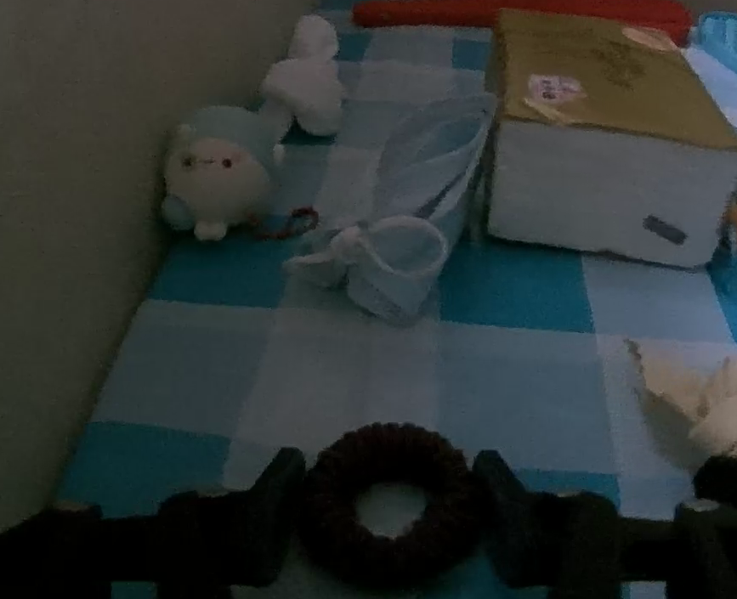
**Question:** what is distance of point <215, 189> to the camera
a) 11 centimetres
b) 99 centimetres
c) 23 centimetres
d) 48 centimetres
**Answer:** c

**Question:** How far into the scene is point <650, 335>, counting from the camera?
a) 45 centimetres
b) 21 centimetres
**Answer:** b

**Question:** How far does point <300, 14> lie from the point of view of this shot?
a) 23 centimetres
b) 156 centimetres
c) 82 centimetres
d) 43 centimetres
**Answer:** d

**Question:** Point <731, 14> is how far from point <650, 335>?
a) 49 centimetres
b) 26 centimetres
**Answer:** a

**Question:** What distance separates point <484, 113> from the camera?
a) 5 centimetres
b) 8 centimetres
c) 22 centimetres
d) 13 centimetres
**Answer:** c

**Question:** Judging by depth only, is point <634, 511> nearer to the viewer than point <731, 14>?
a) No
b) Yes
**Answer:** b

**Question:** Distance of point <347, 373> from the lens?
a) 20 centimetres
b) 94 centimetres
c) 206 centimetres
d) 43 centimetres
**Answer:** a

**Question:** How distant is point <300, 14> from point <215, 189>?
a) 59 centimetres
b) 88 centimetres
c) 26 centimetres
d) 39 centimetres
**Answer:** c

